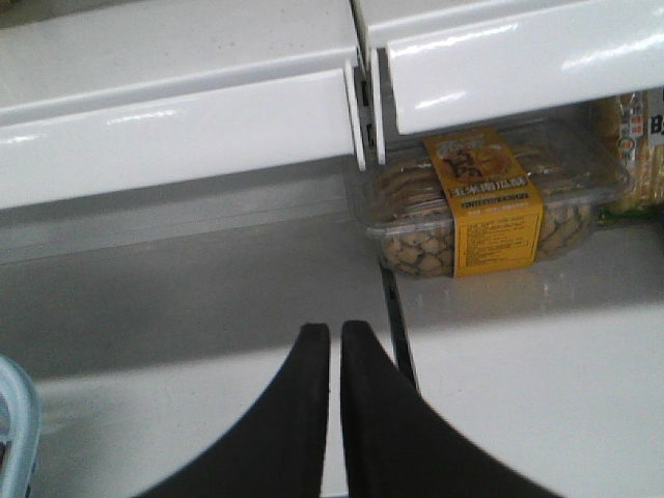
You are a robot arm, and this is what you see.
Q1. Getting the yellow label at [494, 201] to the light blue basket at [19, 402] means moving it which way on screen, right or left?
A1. left

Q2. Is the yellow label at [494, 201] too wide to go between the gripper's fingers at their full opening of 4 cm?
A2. yes

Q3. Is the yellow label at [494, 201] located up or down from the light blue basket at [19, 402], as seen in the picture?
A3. up

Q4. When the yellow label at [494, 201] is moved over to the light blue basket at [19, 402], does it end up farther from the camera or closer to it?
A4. closer

